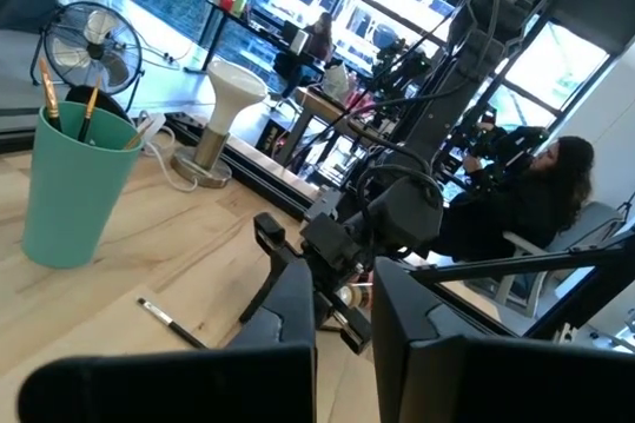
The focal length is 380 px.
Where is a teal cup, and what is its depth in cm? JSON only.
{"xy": [79, 170], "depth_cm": 28.7}
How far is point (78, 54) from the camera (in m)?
2.383
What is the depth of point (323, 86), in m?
1.946
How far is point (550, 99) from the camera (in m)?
3.784
